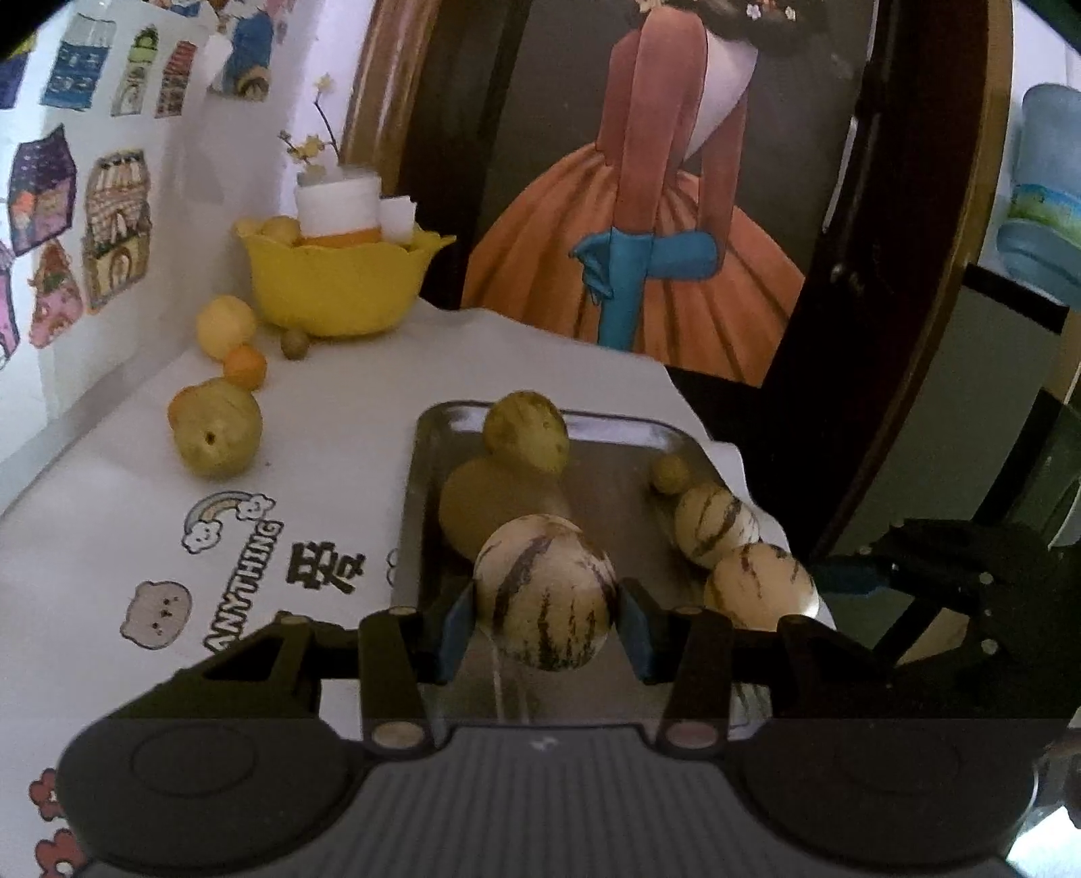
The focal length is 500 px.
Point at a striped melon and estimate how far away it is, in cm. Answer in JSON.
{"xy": [546, 589], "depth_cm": 14.3}
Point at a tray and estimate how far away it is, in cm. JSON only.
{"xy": [606, 477], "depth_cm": 33.3}
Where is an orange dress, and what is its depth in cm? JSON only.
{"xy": [722, 324], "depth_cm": 84.5}
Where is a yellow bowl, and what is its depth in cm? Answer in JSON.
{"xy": [321, 291], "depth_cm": 37.4}
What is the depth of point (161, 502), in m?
0.21
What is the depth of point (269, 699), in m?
0.06
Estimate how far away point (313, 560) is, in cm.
21.6
